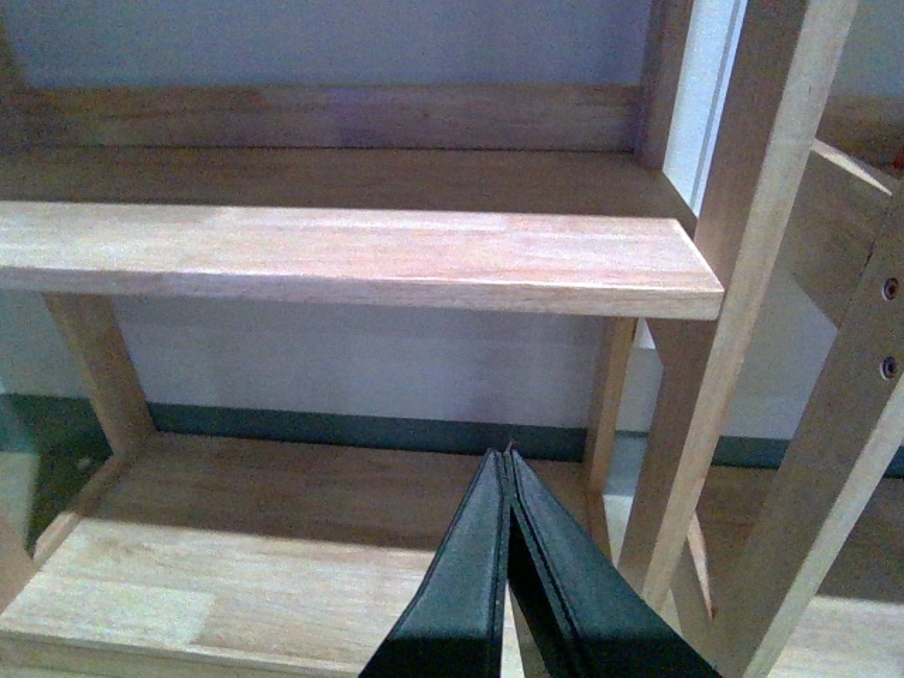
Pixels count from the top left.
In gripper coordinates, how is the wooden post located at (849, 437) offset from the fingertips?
23.5 cm to the right, then 15.0 cm down, then 19.3 cm forward
